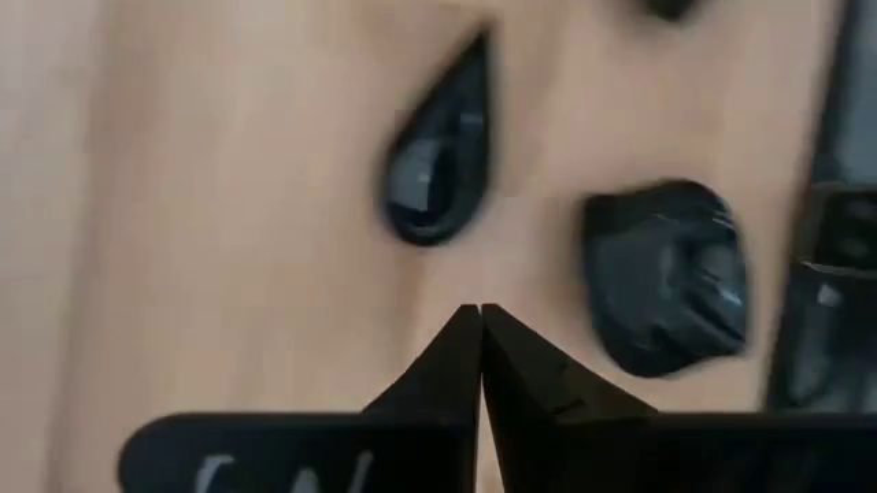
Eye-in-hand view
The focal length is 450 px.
gripper-frame offset to the teardrop plate at pixel (439, 158)?

left 12 millimetres, up 29 millimetres, forward 90 millimetres

Check whether the wavy-rim plate at pixel (668, 274) sits less than 52 millimetres away from the jaw tips.

no

